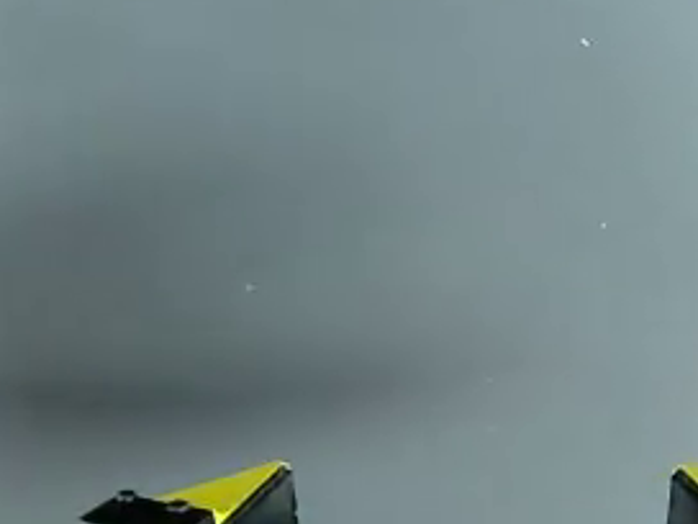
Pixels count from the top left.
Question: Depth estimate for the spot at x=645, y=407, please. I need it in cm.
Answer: 22.7 centimetres.

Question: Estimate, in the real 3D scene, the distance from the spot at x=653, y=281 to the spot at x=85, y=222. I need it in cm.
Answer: 27.1 centimetres.

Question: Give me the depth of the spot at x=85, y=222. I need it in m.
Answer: 0.228 metres.

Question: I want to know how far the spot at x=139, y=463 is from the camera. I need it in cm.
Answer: 21.5 centimetres.

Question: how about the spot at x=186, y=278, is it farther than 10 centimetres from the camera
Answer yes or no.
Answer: Yes.

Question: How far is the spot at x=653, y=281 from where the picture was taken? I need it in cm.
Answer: 23.5 centimetres.

